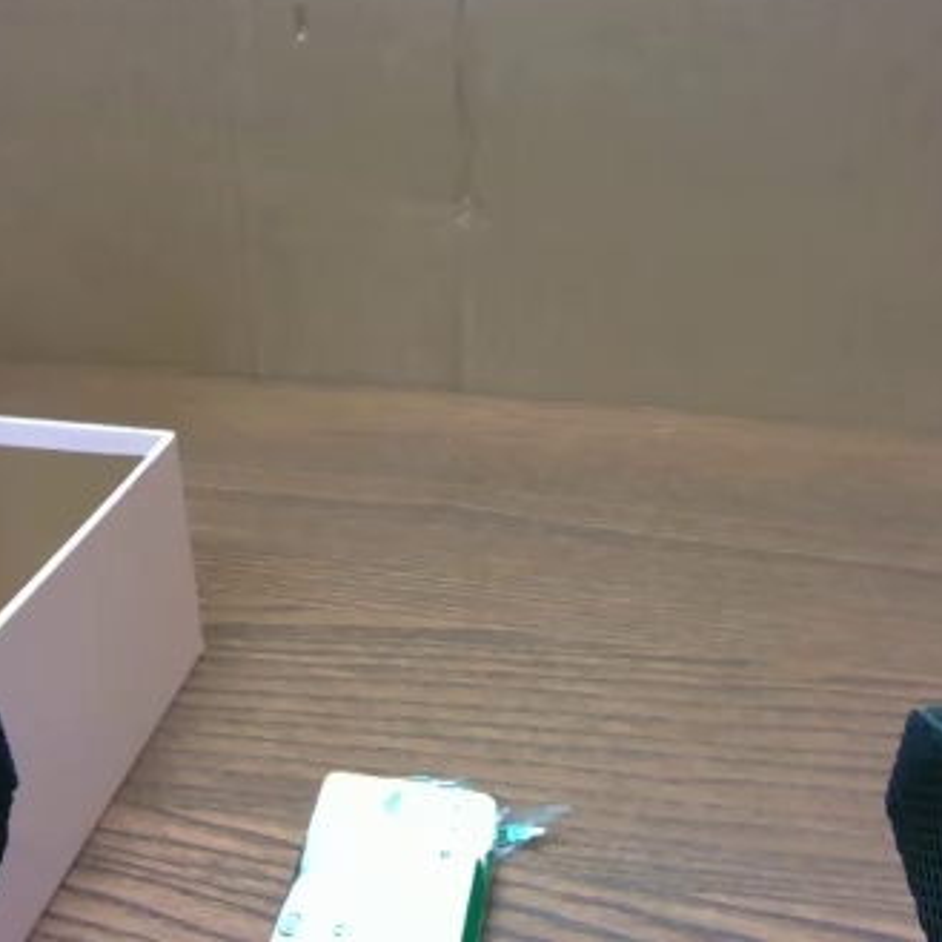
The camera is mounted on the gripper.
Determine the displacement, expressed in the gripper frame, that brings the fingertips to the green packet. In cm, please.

left by 0.9 centimetres, down by 16.0 centimetres, forward by 13.1 centimetres

